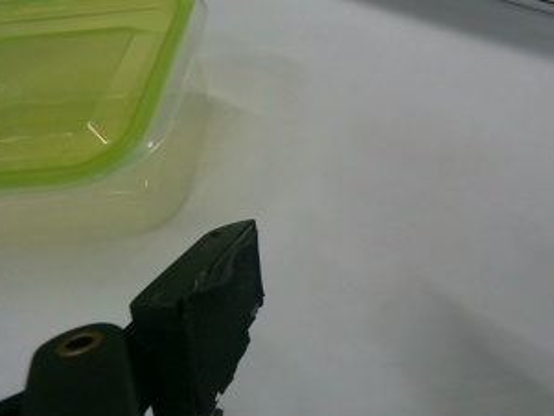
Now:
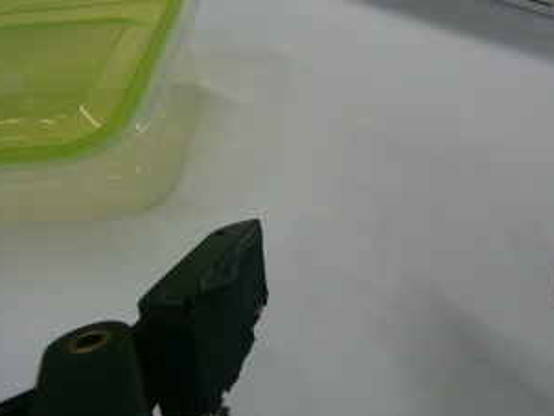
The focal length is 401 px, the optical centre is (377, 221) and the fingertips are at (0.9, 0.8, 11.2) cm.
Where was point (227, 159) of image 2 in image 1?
[238, 171]
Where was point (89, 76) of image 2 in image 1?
[94, 87]
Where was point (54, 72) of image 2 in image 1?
[58, 85]
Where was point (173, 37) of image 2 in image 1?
[183, 46]
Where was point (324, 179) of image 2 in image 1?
[337, 189]
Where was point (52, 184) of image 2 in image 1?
[58, 202]
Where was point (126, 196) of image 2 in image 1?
[135, 212]
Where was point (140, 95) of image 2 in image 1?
[152, 108]
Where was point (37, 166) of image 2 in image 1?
[44, 188]
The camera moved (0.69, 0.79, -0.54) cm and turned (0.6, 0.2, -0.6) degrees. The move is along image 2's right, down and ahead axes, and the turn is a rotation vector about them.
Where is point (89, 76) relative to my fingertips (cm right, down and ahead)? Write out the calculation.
Match in image 1: (94, 87)
Lens distortion: small
With the camera's turn undone = (94, 87) rotated by (-0.6, -0.2, 0.6) degrees = (94, 88)
Disparity in y = 88 - 76 = 12 px
Pixels from centre = 88 - 221 = -133 px
Depth = (focal length · move down - pixels from centre · move ahead) / disparity = (401 · 0.79 - (-133) · (-0.54)) / 12 = (316.79 - 71.82) / 12 = 244.97 / 12 = 20.4 cm
Right of the camera ≈ -14.8 cm
Down from the camera ≈ -7.5 cm
Offset = (right, down, depth) - fingertips = (-14.8, -7.5, 20.4) - (0.9, 0.8, 11.2) = (-15.7, -8.3, 9.2) cm
Is that point where the fingertips would close? no
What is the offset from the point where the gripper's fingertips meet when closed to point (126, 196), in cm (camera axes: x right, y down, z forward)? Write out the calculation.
Match in image 1: (135, 212)
Lens distortion: small
With the camera's turn undone = (135, 212) rotated by (-0.6, -0.2, 0.6) degrees = (133, 214)
Disparity in y = 214 - 196 = 18 px
Pixels from centre = 214 - 221 = -7 px
Depth = (focal length · move down - pixels from centre · move ahead) / disparity = (401 · 0.79 - (-7) · (-0.54)) / 18 = (316.79 - 3.78) / 18 = 313.01 / 18 = 17.4 cm
Right of the camera = (x - centre x) · depth / focal length = (126 - 377) · 17.4 / 401 = -10.9 cm
Down from the camera = (y - centre y) · depth / focal length = (196 - 221) · 17.4 / 401 = -1.1 cm
Offset = (right, down, depth) - fingertips = (-10.9, -1.1, 17.4) - (0.9, 0.8, 11.2) = (-11.8, -1.9, 6.2) cm
Is that point where the fingertips would close? no
